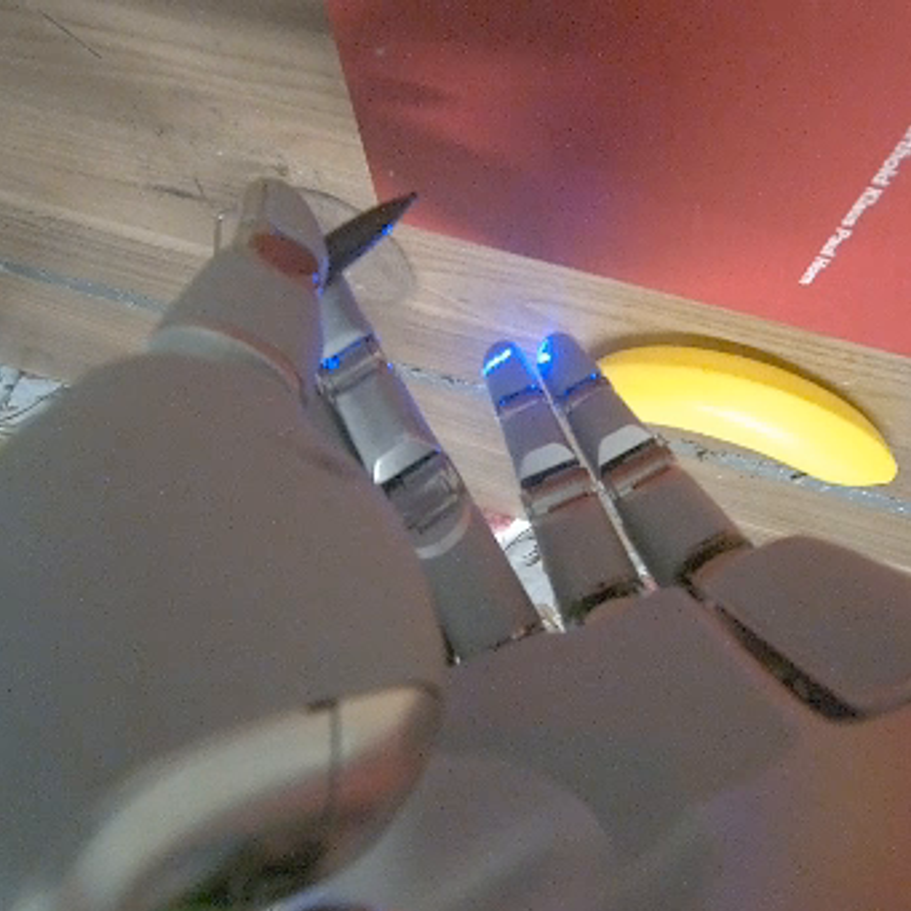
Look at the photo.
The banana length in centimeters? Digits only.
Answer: 13.9
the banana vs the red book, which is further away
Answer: banana
